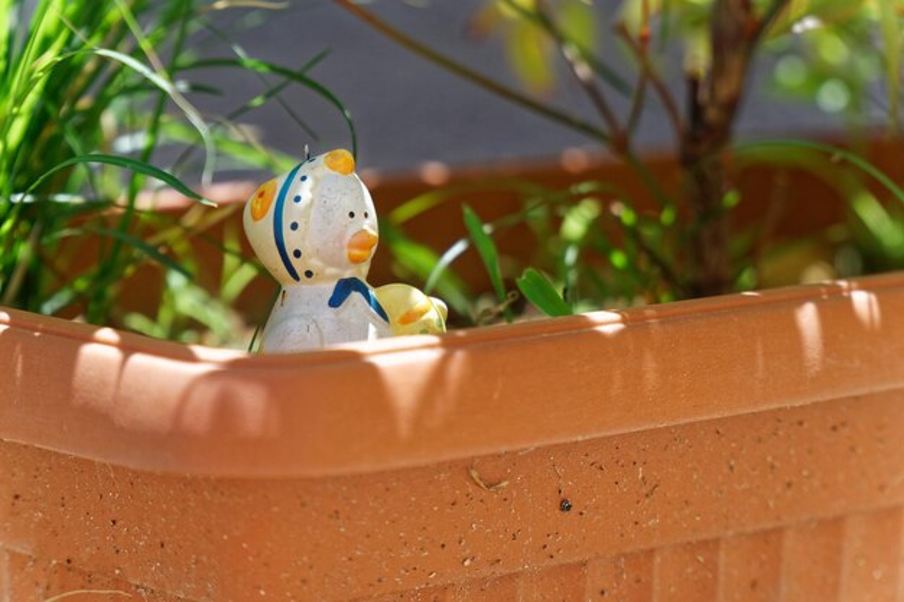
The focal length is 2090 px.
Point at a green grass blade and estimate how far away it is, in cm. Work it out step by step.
Pixel: (126, 165)
Edge pixels: (51, 168), (215, 204)
Size in pixels = sqrt((215 - 51)**2 + (204 - 168)**2) = 168 px
Physical size ~ 5.8 cm
Depth = focal length * physical size / size in pixels = 2090 * 5.8 / 168 = 72.2 cm
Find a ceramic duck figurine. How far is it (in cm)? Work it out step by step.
Pixel: (328, 260)
Edge pixels: (283, 175), (368, 338)
Size in pixels = sqrt((368 - 283)**2 + (338 - 175)**2) = 184 px
Physical size ~ 6.4 cm
Depth = focal length * physical size / size in pixels = 2090 * 6.4 / 184 = 72.7 cm
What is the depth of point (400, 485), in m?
0.678
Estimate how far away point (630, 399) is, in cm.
70.2
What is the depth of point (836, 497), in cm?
77.6
